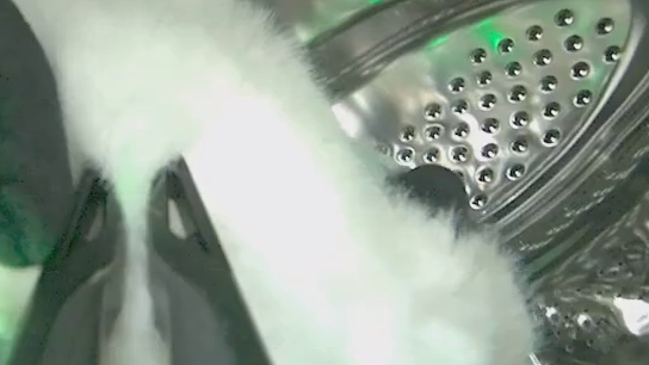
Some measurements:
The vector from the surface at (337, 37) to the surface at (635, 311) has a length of 194 mm.
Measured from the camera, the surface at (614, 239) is 356 mm away.
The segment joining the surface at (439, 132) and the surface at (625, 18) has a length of 110 mm.
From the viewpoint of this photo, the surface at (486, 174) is 388 mm away.
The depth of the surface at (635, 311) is 328 mm.
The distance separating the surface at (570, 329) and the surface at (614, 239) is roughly 53 mm.
